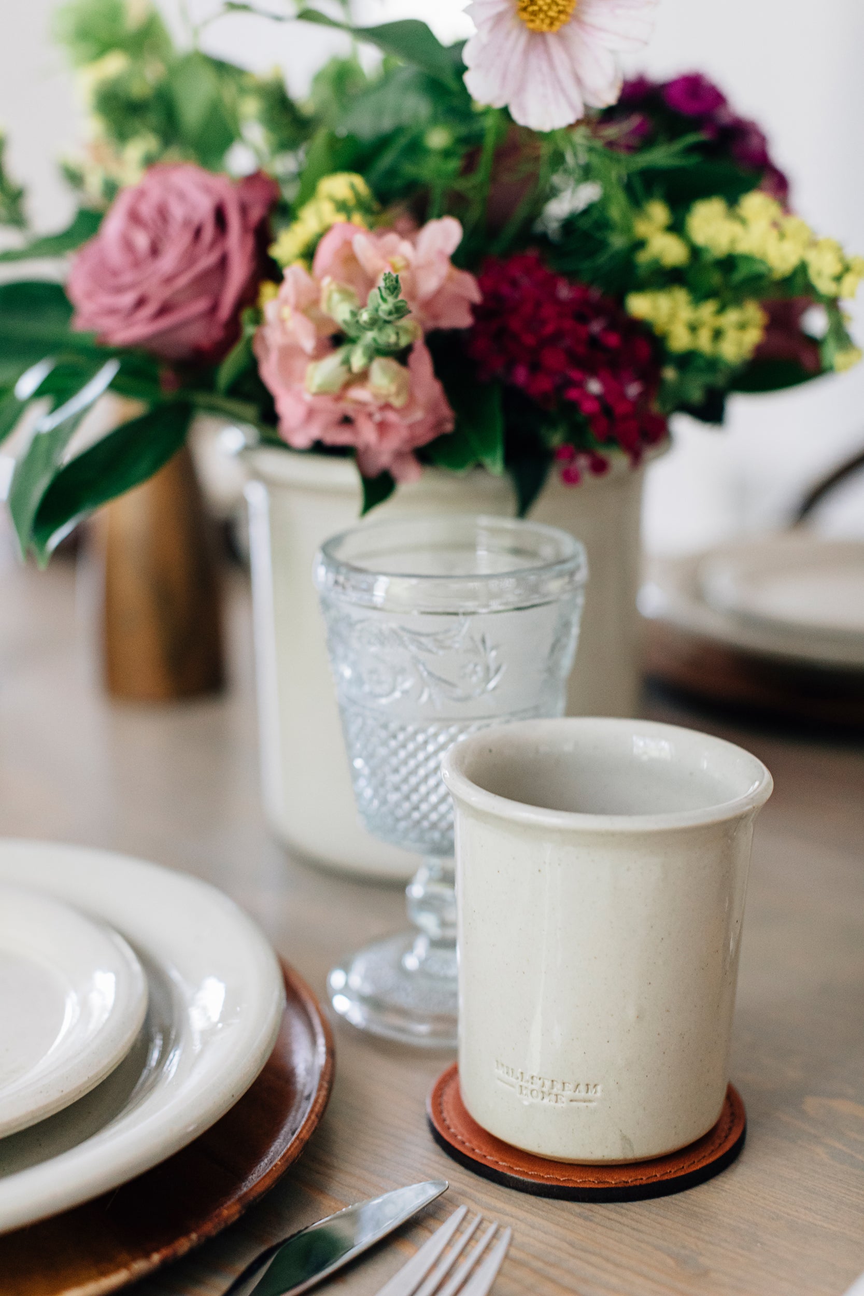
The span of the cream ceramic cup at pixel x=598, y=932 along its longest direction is 11.7 cm.
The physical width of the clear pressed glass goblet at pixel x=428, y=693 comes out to 7.0 cm.
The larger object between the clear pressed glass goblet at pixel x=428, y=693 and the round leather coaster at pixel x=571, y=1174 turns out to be the clear pressed glass goblet.
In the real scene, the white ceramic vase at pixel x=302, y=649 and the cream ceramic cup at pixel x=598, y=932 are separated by 24.9 cm, point to point.
